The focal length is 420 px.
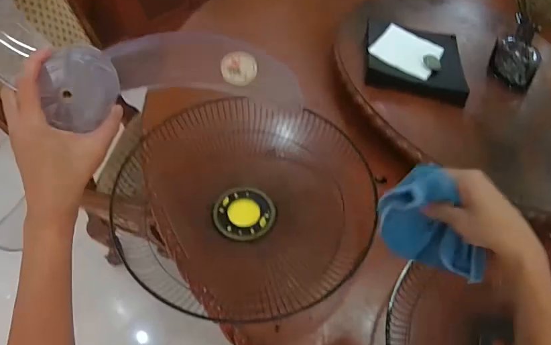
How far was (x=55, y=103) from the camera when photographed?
299mm

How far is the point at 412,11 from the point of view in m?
1.038

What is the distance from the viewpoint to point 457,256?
0.385m

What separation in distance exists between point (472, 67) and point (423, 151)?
0.313m

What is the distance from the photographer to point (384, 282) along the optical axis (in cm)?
63.9

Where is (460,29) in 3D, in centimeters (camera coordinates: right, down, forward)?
(50.8, -39.3, 98.9)

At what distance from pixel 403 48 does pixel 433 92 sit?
4.75 inches

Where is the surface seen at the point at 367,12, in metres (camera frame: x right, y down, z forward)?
(0.252, -0.418, 1.009)

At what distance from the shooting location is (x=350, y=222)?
2.291 ft

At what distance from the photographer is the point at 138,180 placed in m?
0.772

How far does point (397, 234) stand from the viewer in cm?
41.8

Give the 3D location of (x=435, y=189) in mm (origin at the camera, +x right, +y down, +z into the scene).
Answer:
(145, 10, 355)

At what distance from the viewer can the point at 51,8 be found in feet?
3.337

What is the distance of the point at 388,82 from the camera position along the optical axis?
0.825 meters
